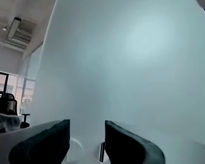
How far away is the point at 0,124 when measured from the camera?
0.73 metres

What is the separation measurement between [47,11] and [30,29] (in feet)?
4.66

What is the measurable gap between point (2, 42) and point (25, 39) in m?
0.97

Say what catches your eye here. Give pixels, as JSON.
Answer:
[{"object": "glass door", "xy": [142, 46]}]

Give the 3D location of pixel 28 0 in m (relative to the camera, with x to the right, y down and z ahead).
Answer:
(-2.133, -2.356, 1.925)

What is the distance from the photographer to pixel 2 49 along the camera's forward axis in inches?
113.28

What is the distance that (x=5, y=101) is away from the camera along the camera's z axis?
1743 mm

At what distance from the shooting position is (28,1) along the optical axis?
1.95 metres

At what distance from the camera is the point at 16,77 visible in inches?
137.73

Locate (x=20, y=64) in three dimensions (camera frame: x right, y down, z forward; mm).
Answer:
(-3503, -700, 3479)

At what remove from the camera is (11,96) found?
1895 mm

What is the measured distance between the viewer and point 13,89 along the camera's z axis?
3.46 m

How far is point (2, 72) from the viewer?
3089 millimetres
